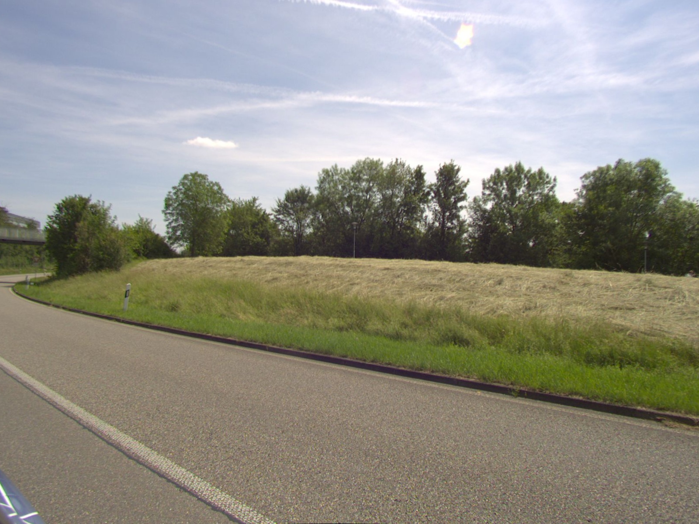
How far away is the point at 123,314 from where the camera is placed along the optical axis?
46.7ft

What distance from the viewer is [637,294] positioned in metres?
10.4

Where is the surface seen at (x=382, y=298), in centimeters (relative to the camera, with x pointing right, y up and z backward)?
(90, -96, -1182)

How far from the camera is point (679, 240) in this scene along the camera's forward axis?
119 ft

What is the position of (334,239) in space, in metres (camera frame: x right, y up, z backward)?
(-1.89, 2.74, -53.36)

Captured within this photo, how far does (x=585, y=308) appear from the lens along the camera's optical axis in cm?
994

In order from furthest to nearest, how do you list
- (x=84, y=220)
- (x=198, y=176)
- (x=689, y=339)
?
(x=198, y=176) → (x=84, y=220) → (x=689, y=339)

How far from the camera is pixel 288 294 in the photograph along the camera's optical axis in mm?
13731

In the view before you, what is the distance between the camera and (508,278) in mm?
13341

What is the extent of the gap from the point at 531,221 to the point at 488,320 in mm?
32713

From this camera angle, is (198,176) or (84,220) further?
(198,176)

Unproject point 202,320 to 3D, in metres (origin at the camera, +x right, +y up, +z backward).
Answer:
(-3.93, -1.52, -11.50)

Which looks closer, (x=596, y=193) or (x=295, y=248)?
(x=596, y=193)

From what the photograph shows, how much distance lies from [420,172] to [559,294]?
3554cm

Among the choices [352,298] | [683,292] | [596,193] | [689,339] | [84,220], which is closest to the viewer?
[689,339]

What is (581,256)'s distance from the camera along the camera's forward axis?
35.8 meters

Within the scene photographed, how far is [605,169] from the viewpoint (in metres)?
35.6

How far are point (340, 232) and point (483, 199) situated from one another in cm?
1449

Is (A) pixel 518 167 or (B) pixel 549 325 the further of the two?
(A) pixel 518 167

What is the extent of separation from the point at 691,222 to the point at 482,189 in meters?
15.5

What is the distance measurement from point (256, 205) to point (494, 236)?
4228 centimetres

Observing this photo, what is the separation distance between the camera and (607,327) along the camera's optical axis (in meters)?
8.30

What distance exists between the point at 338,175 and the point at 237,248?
2632 cm
